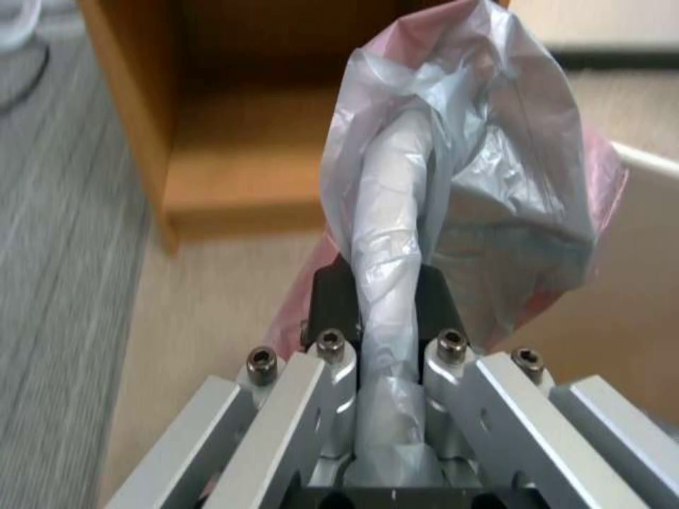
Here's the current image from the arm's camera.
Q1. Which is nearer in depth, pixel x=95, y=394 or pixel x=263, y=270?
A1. Pixel x=95, y=394.

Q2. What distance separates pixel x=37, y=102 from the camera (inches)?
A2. Approximately 23.9in.

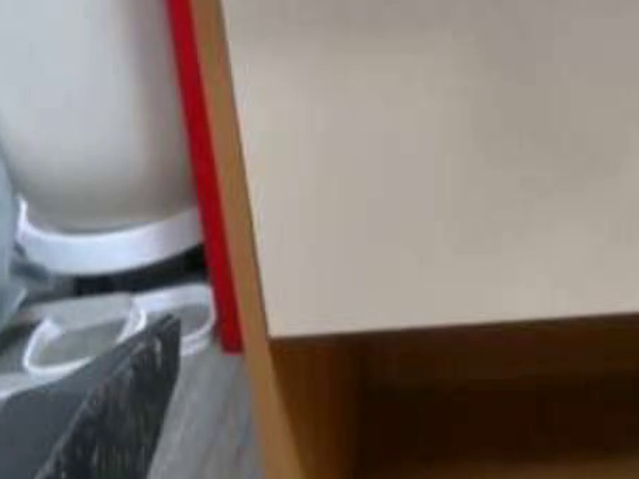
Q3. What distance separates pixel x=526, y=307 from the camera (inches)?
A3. Approximately 12.3in.

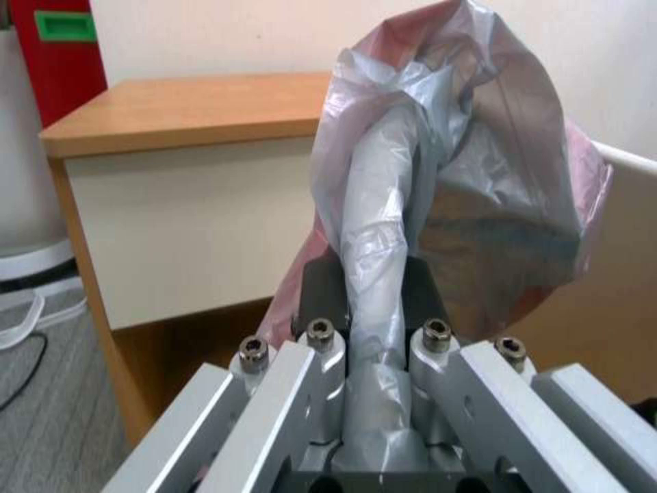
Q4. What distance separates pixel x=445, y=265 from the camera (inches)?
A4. Approximately 5.8in.

